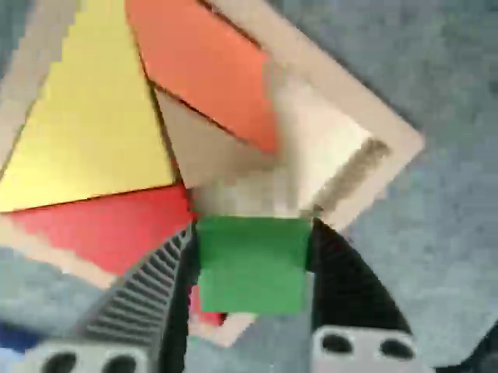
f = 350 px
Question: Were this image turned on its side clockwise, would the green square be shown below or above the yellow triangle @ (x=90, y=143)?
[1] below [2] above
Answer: 1

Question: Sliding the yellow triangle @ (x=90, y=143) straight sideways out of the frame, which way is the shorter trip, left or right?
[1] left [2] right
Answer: 1

